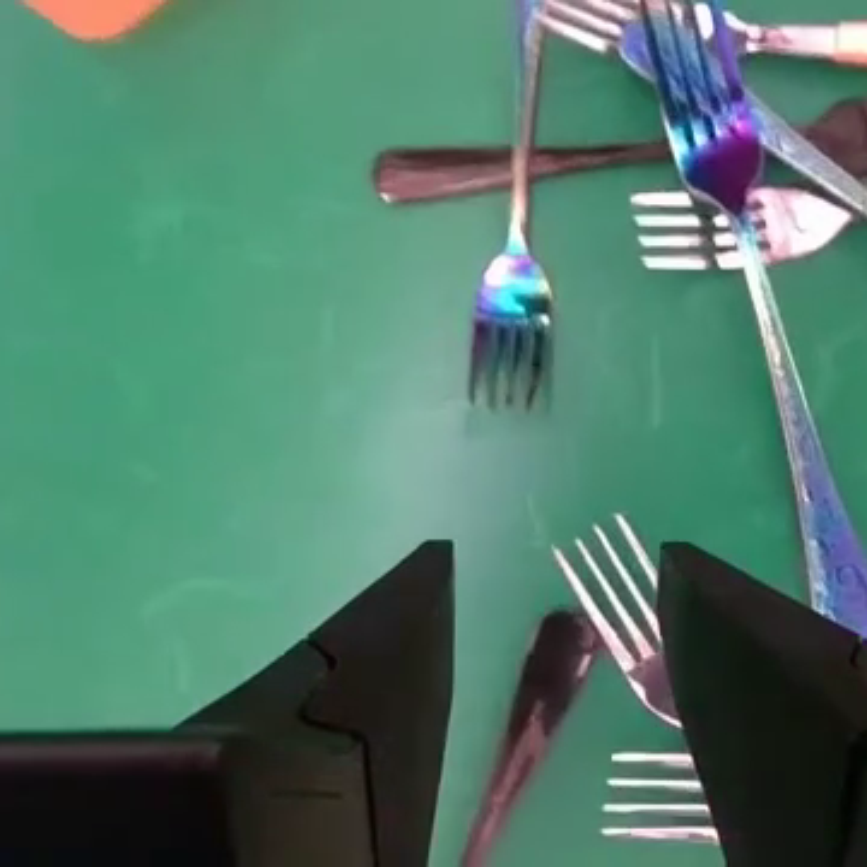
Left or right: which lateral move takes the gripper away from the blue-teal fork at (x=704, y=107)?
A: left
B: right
A
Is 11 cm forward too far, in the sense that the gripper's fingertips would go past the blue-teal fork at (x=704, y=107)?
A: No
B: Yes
A
